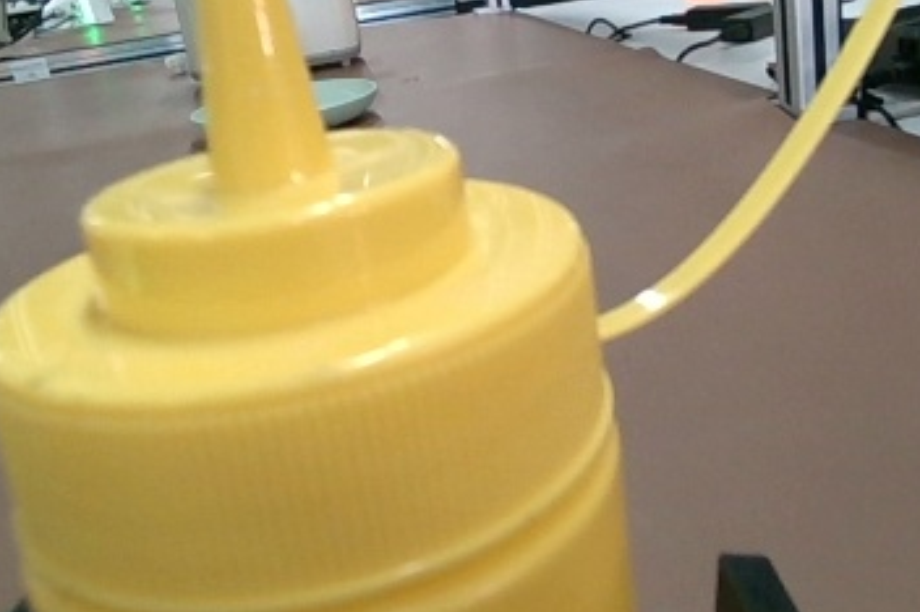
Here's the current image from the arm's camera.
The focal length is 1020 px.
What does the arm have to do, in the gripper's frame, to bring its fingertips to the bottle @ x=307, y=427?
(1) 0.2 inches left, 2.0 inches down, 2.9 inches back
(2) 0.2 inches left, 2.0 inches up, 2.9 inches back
(2)
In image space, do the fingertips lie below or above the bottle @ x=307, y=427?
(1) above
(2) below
(2)
